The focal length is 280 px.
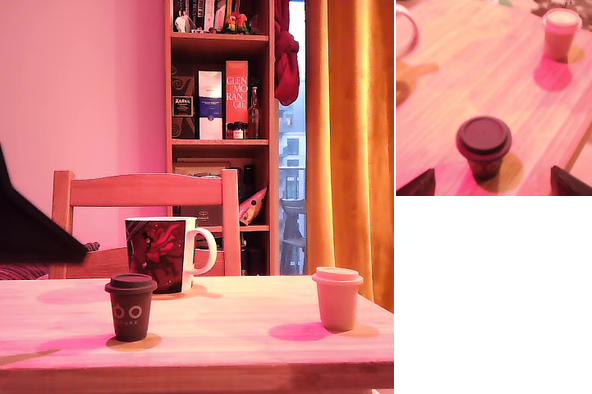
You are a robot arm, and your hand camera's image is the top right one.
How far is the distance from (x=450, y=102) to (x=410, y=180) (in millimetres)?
81

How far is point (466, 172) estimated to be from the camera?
0.203 metres

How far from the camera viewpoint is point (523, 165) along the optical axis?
8.17 inches

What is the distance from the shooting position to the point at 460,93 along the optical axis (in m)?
0.262

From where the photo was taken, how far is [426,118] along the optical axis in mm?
239

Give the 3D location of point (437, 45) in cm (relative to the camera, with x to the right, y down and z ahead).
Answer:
(-6.4, -5.9, 31.6)

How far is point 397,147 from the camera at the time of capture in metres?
0.218

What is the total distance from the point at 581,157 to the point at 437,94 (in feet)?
3.053

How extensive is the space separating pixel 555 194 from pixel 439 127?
0.449 ft

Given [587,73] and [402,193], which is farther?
[587,73]

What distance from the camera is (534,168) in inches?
8.09

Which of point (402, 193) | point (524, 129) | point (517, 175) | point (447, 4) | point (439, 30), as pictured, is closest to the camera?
point (402, 193)

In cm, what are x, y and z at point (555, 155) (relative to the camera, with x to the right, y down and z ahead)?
(4.7, 4.4, 21.4)

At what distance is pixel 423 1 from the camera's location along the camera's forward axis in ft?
1.268

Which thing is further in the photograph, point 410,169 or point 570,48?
point 570,48

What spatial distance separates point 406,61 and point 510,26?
0.130 meters

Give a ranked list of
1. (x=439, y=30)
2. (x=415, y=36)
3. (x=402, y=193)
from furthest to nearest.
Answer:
(x=439, y=30) > (x=415, y=36) > (x=402, y=193)

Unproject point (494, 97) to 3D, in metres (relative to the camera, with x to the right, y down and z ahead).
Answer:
(0.001, -0.001, 0.258)

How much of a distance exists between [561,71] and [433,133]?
0.140 meters

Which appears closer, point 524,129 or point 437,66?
point 524,129

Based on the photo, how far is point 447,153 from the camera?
21.4cm

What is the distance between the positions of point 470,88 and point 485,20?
122mm

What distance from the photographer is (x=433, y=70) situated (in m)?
0.286
